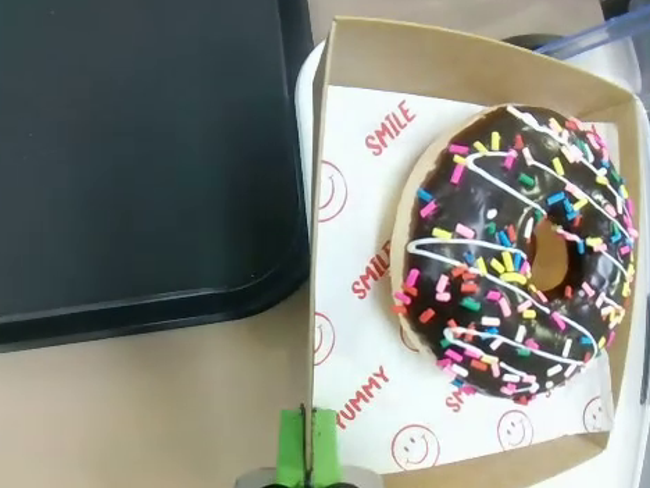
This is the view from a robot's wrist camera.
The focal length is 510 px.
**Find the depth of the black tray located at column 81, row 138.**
Around 23.9 cm.

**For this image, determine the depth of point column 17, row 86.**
Looks like 23.0 cm.

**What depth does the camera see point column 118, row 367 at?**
It's roughly 23.4 cm from the lens.

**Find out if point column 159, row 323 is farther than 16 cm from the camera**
Yes

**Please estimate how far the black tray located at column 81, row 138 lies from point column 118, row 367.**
My estimate is 12.0 cm.

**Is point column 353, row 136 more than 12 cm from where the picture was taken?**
Yes

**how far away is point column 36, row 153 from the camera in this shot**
The depth is 23.4 cm.

